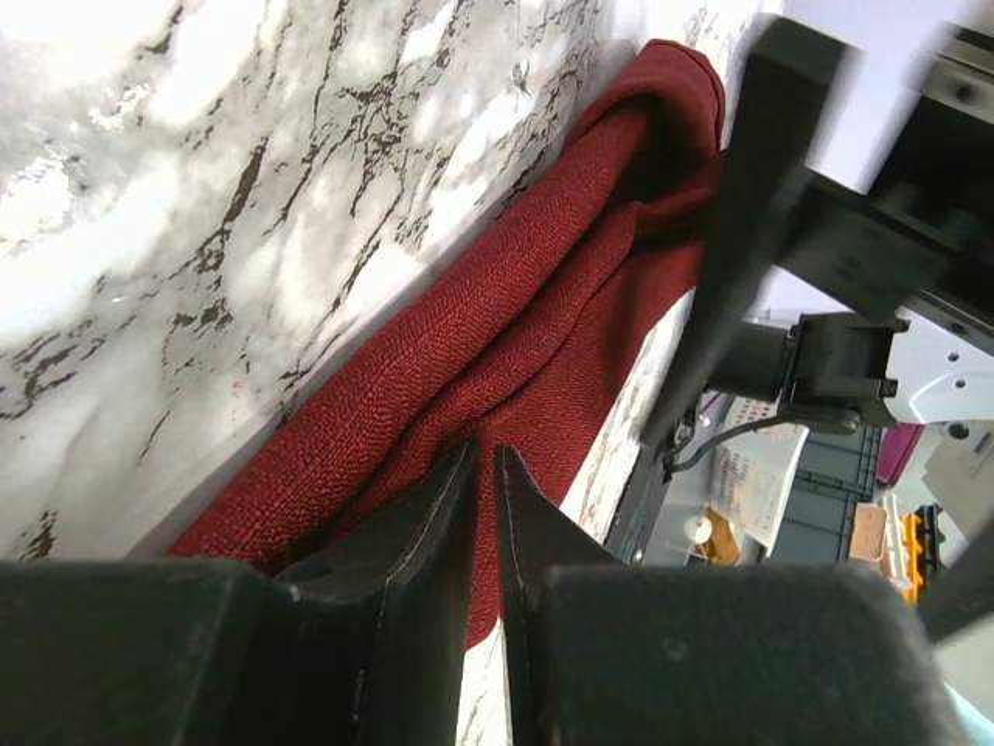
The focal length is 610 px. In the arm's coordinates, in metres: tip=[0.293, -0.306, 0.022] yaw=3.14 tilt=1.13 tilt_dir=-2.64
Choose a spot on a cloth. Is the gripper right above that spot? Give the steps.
Cloth: pixel (516, 350)
Going straight down, the gripper lands at: (444, 448)
Error right in the picture ≈ 0.015 m
Error up in the picture ≈ 0.024 m
Picture right, in the arm's axes = (cos(yaw), sin(yaw)) = (cos(3.14), sin(3.14)) = (-1.000, 0.002)
Picture up, in the arm's axes = (-sin(yaw), cos(yaw)) = (-0.002, -1.000)
Move = error right · picture right + error up · picture up = 0.015 · (-1.000, 0.002) + 0.024 · (-0.002, -1.000) = (-0.015, -0.024) m
New position = tip + move = (0.293, -0.306) + (-0.015, -0.024) = (0.278, -0.330) m
Distance to move = √((-0.015)² + (-0.024)²) = 0.028 m
Lined up (within 0.02 m)? 0.028 ≥ 0.02, so no
